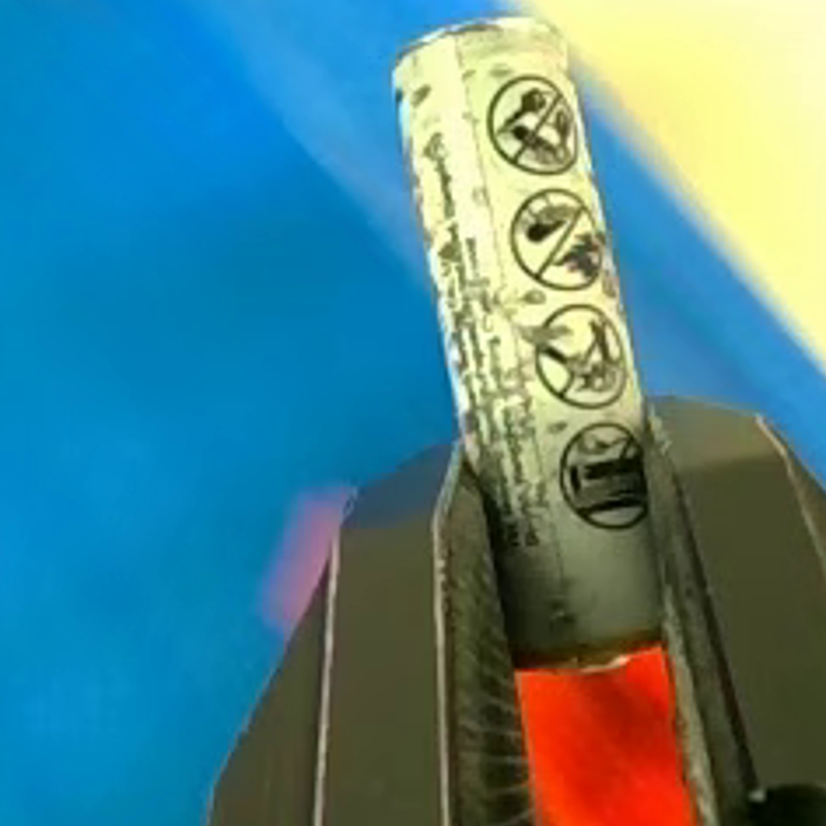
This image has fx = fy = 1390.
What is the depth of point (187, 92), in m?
0.246
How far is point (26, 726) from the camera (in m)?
0.202
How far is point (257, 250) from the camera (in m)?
0.239
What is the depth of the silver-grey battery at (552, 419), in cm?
10.2
